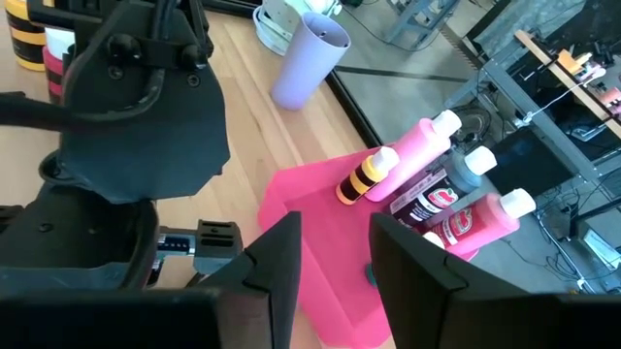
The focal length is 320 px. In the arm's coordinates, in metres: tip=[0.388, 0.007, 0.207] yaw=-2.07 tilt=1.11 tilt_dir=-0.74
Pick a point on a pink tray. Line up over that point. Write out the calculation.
Pink tray: pixel (345, 316)
Spot straight below the gripper: (204, 346)
Gap right in the picture ≈ 0.102 m
Gap up in the picture ≈ 0.022 m
Picture right, in the arm's axes = (cos(yaw), sin(yaw)) = (cos(-2.07), sin(-2.07)) = (-0.479, -0.878)
Picture up, in the arm's axes = (-sin(yaw), cos(yaw)) = (0.878, -0.479)
Move = gap right × picture right + gap up × picture up = 0.102 × (-0.479, -0.878) + 0.022 × (0.878, -0.479) = (-0.030, -0.100) m
New position = tip + move = (0.388, 0.007) + (-0.030, -0.100) = (0.358, -0.093) m
Distance to move = √((-0.030)² + (-0.100)²) = 0.104 m
Lined up already (within 0.02 m)? 0.104 ≥ 0.02, so no
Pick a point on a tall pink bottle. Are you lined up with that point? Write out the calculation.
Tall pink bottle: pixel (423, 143)
Spot straight below the gripper: (204, 346)
Gap right in the picture ≈ 0.191 m
Gap up in the picture ≈ 0.217 m
Picture right, in the arm's axes = (cos(yaw), sin(yaw)) = (cos(-2.07), sin(-2.07)) = (-0.479, -0.878)
Picture up, in the arm's axes = (-sin(yaw), cos(yaw)) = (0.878, -0.479)
Move = gap right × picture right + gap up × picture up = 0.191 × (-0.479, -0.878) + 0.217 × (0.878, -0.479) = (0.099, -0.272) m
New position = tip + move = (0.388, 0.007) + (0.099, -0.272) = (0.487, -0.265) m
Distance to move = √(0.099² + (-0.272)²) = 0.289 m
Lined up (within 0.02 m)? 0.289 ≥ 0.02, so no
